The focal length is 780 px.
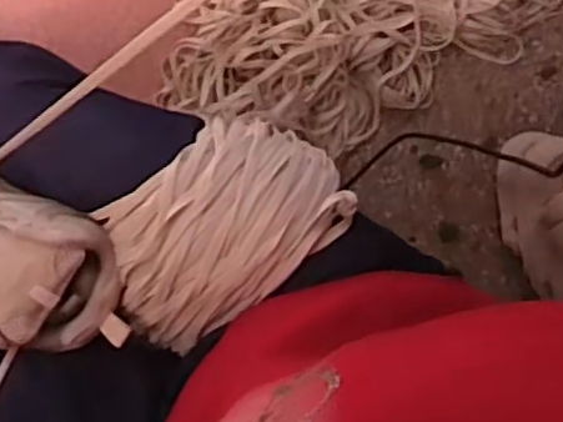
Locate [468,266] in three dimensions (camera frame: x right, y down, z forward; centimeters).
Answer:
(25.8, 7.7, 106.8)

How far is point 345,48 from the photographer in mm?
981

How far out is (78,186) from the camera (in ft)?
1.959

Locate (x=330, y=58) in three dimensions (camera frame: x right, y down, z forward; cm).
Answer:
(6.1, -19.0, 97.1)

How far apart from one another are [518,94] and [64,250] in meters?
0.754

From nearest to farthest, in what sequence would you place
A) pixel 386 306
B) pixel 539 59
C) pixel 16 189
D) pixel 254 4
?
pixel 386 306, pixel 16 189, pixel 254 4, pixel 539 59

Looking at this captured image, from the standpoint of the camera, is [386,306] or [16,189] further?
[16,189]

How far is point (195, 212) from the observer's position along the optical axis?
55.7cm

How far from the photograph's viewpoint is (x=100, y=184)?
0.602 metres

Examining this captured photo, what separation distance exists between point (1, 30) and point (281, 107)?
36.5 cm

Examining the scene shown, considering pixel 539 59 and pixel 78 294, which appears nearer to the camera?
pixel 78 294

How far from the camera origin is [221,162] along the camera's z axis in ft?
1.856

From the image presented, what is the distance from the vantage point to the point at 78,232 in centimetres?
56.9

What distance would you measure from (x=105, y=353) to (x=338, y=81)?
0.525 meters

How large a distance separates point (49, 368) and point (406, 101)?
63.7 centimetres

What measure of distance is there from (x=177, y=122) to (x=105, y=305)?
0.493ft

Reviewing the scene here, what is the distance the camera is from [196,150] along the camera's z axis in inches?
22.59

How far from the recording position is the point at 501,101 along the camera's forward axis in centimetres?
109.6

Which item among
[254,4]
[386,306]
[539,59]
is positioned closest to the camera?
[386,306]

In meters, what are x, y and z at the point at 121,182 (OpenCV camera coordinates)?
(-0.123, -0.022, 0.608)

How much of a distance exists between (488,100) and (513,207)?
0.512ft

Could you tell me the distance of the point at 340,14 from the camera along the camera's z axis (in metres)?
0.982
